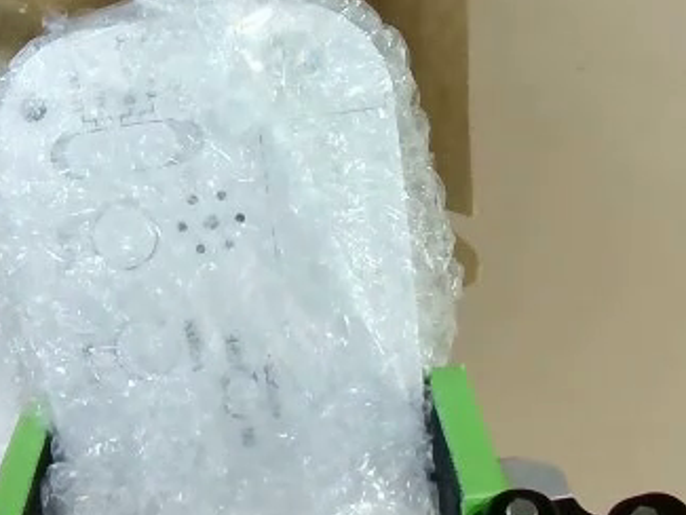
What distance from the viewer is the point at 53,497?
0.12m

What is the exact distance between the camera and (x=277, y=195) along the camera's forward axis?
0.12 m

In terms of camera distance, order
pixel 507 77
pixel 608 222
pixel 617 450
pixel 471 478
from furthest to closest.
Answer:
pixel 617 450
pixel 608 222
pixel 507 77
pixel 471 478

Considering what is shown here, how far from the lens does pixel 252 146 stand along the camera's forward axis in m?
0.12

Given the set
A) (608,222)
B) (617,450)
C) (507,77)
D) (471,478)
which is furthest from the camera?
(617,450)

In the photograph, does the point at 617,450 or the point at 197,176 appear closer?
the point at 197,176

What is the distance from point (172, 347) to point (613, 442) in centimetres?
26.5

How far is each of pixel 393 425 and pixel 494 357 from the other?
18.1 centimetres

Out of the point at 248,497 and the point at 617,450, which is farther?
the point at 617,450

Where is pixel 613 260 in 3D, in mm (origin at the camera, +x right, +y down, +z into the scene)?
(109, 2, 298)

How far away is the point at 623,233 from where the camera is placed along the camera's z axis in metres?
0.29

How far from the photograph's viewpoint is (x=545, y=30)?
0.867 feet

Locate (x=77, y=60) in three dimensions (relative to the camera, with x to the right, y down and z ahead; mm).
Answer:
(-41, -31, 113)

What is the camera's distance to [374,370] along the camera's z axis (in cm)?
12.8

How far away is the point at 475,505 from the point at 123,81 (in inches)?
3.30

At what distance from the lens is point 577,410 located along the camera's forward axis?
1.045 feet

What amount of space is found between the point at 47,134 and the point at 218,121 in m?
0.03

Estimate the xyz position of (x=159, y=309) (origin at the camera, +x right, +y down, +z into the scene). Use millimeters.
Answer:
(-29, 8, 120)

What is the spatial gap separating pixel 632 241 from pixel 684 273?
0.03 meters

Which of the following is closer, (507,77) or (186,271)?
(186,271)

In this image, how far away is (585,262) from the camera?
0.30 metres

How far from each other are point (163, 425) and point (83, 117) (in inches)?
2.04

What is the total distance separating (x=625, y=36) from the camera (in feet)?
0.89
